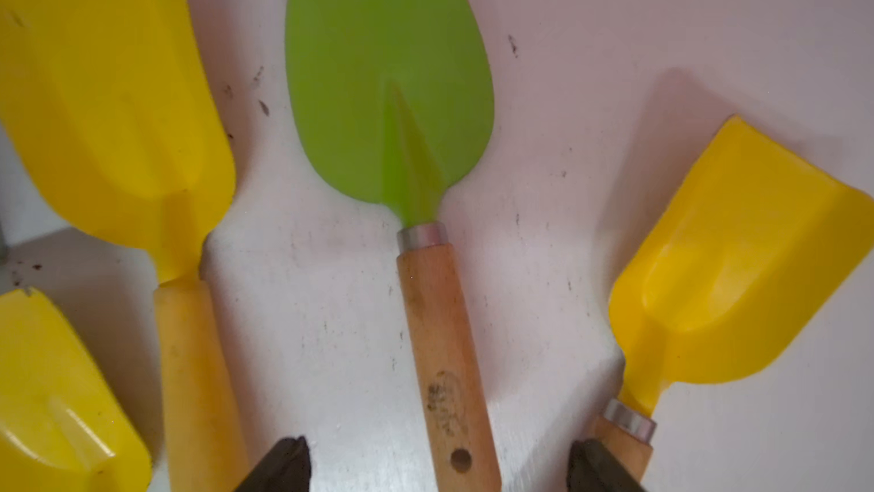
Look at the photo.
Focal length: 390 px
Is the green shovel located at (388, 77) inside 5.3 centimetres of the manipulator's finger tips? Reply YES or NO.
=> NO
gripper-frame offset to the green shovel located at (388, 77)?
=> left 2.4 centimetres / up 7.4 centimetres / forward 9.6 centimetres
